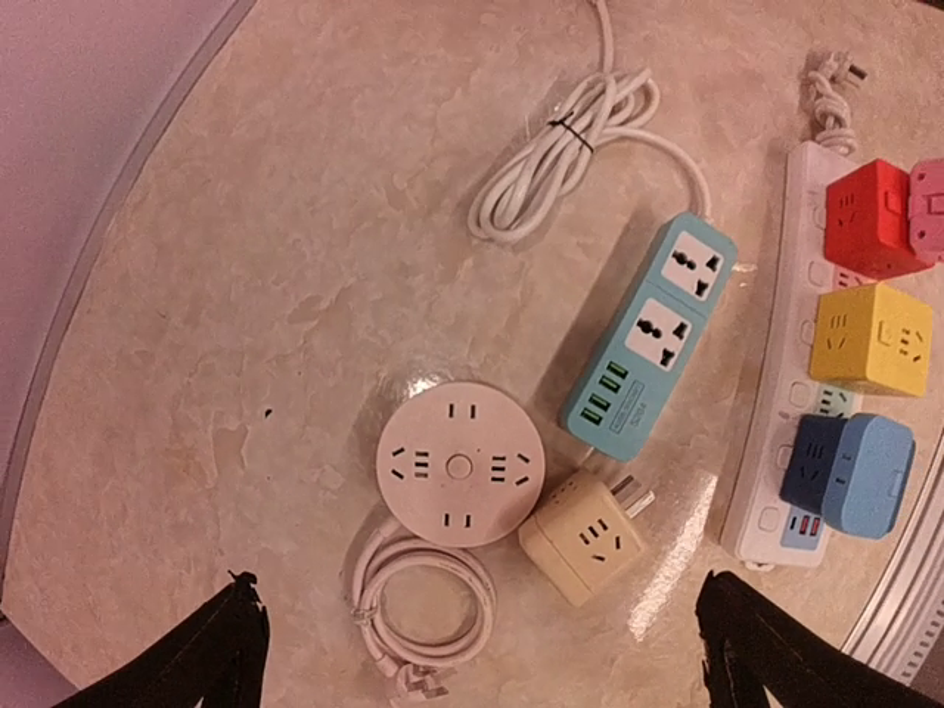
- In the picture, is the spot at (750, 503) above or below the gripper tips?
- Above.
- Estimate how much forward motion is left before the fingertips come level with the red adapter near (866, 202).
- Roughly 20.4 cm.
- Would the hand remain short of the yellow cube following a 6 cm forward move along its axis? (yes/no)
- Yes.
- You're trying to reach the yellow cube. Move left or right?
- Right.
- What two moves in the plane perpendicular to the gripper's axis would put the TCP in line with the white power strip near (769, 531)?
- 19.3 cm right; 14.5 cm down.
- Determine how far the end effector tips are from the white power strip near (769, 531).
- Roughly 28.3 cm.
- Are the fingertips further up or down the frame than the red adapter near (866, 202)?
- Down.
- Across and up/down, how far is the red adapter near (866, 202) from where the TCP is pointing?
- 24.5 cm right; 6.2 cm up.
